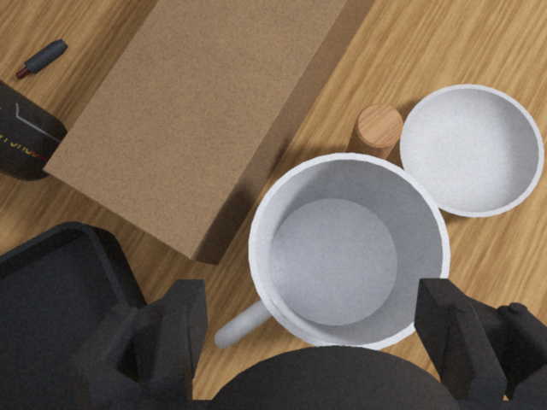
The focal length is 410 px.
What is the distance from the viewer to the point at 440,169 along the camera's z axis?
0.28 m

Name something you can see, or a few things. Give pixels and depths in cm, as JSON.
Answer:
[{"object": "box", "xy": [203, 114], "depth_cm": 22.6}, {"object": "bowl", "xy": [473, 149], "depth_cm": 27.9}, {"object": "cylinder", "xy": [375, 131], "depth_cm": 21.8}, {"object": "mug", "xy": [342, 253], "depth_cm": 27.2}, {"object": "plug", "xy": [43, 58], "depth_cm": 31.0}]

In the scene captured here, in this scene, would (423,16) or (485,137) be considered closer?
(485,137)

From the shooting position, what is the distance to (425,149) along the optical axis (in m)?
0.28

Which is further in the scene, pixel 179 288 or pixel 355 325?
pixel 355 325

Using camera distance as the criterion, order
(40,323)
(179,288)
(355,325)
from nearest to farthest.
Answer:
1. (179,288)
2. (355,325)
3. (40,323)

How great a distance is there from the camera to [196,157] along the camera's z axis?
0.22 m

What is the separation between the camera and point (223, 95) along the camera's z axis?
22.7 cm

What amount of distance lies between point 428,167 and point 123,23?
257 mm

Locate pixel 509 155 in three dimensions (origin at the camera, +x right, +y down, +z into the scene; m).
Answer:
(0.158, -0.033, 0.273)

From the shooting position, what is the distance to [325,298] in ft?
0.88

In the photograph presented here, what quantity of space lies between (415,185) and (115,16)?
0.27 meters

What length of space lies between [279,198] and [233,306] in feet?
0.33

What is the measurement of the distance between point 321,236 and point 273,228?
0.04m

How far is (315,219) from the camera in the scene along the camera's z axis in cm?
27.7

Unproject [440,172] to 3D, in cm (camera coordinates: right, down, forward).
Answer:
(11.3, -2.2, 27.7)

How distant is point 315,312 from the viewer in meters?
0.27

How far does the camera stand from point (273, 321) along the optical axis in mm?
270
